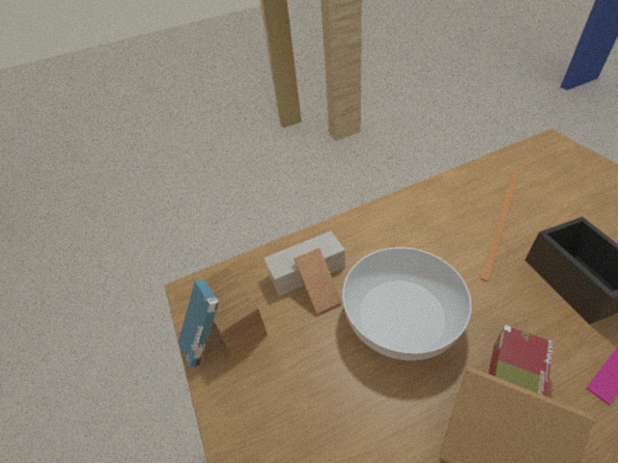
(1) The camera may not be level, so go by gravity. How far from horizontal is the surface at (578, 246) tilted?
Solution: About 90 degrees.
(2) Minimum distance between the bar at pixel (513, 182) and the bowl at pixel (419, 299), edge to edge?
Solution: About 0.073 m.
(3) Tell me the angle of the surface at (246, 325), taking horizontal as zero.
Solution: About 90 degrees.
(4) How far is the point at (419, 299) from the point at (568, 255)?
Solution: About 0.217 m.
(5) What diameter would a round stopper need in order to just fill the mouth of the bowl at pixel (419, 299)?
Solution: About 0.170 m.
